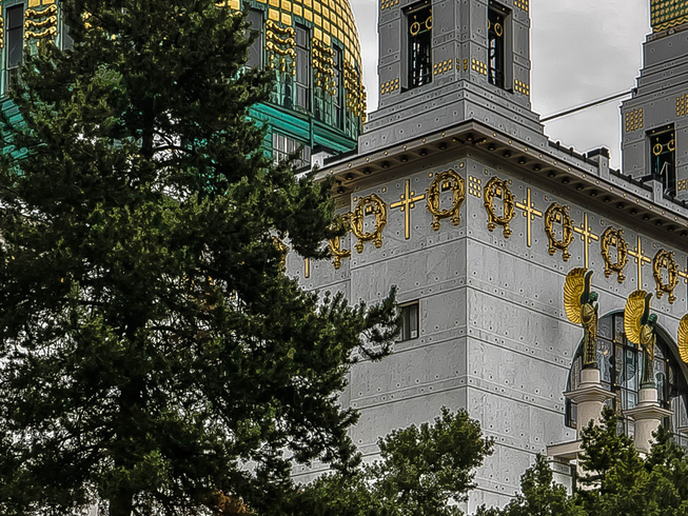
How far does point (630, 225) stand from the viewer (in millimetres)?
37820

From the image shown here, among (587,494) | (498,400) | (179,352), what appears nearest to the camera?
(179,352)

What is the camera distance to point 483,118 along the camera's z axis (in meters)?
34.6

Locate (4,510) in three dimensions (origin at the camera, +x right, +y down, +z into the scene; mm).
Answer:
(-3995, 2971, 21973)

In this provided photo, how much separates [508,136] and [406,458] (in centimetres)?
869

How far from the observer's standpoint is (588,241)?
120 feet

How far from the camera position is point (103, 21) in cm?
2377

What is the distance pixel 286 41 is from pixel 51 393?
2338 cm

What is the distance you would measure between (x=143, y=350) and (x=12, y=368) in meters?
1.75

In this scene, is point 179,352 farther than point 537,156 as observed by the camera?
No

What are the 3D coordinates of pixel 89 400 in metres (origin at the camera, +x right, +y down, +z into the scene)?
(-3.04, 1.70, 22.28)

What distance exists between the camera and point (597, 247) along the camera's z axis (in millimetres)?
36897

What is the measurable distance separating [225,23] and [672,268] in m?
17.8

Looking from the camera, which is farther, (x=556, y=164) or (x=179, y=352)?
(x=556, y=164)

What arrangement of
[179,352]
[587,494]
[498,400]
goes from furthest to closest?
[498,400], [587,494], [179,352]

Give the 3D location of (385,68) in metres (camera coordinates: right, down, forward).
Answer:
(0.80, -3.68, 36.23)

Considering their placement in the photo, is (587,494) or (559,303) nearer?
(587,494)

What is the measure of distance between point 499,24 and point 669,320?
7130 mm

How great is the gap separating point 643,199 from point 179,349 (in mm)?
16990

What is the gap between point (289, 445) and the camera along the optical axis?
74.4 ft

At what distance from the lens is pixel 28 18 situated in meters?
43.6

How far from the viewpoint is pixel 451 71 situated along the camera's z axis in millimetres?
34911

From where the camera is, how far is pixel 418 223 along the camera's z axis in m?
34.8
